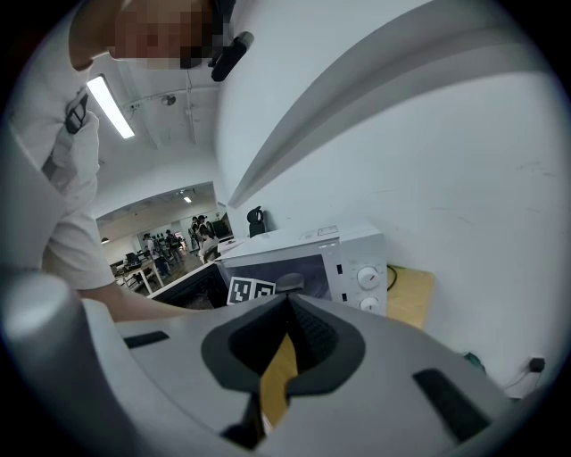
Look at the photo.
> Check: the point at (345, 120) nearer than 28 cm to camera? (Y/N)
N
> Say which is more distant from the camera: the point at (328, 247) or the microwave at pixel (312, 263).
microwave at pixel (312, 263)
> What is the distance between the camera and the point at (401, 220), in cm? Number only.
40.8
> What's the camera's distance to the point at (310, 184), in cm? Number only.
76.5
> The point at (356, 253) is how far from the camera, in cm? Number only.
23.0
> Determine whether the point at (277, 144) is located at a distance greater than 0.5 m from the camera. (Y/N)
Y
